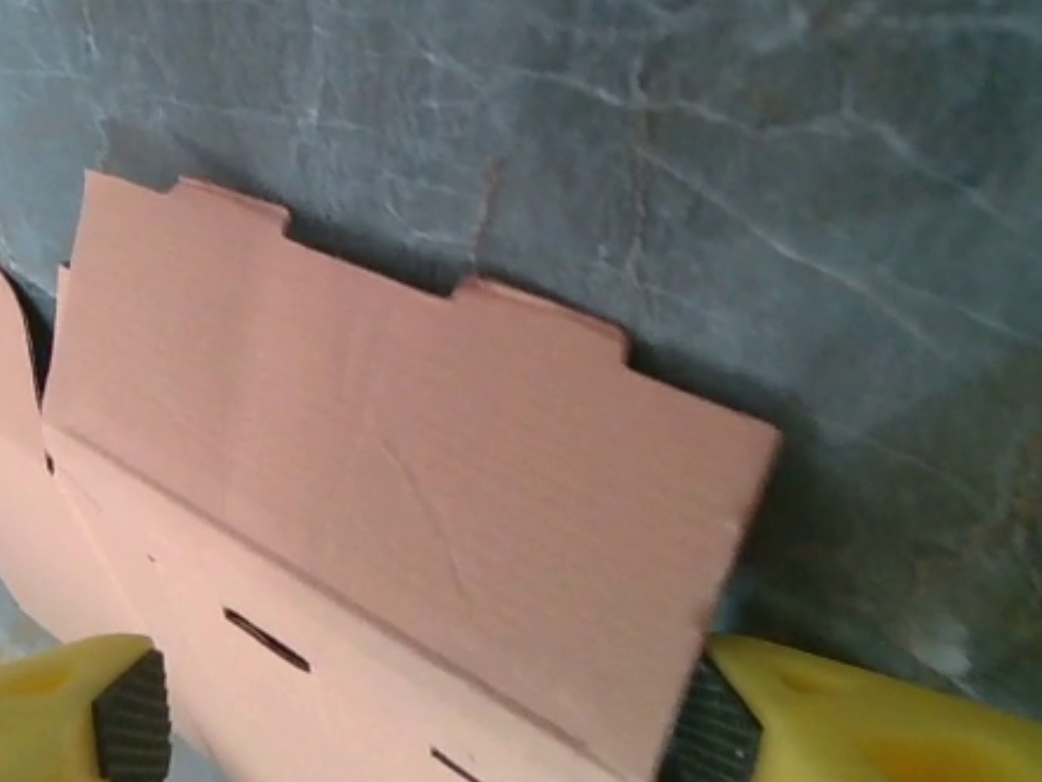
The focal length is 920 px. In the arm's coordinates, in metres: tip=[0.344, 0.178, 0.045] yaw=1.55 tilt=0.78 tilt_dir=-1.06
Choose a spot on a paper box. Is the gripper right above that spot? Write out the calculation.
Paper box: pixel (416, 541)
Going straight down, the gripper lands at: (472, 615)
Gap right in the image ≈ -0.010 m
Gap up in the image ≈ 0.001 m
Image right, in the arm's axes = (cos(yaw), sin(yaw)) = (cos(1.55), sin(1.55)) = (0.021, 1.000)
Image up, in the arm's axes = (-sin(yaw), cos(yaw)) = (-1.000, 0.021)
Move = gap right × image right + gap up × image up = -0.010 × (0.021, 1.000) + 0.001 × (-1.000, 0.021) = (-0.001, -0.010) m
Target = tip + move = (0.344, 0.178) + (-0.001, -0.010) = (0.343, 0.168) m
Distance to move = √((-0.001)² + (-0.010)²) = 0.010 m
Lined up (within 0.02 m)? 0.010 < 0.02, so yes
